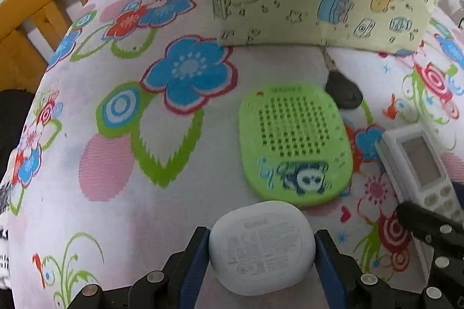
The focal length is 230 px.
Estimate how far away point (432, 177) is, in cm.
12.8
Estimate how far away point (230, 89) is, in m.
0.17
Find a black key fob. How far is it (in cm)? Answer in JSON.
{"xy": [345, 90], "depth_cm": 17.3}
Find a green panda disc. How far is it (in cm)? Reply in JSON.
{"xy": [296, 143], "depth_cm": 14.9}
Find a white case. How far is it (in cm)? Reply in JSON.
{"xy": [262, 253], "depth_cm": 10.1}
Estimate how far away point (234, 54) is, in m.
0.18
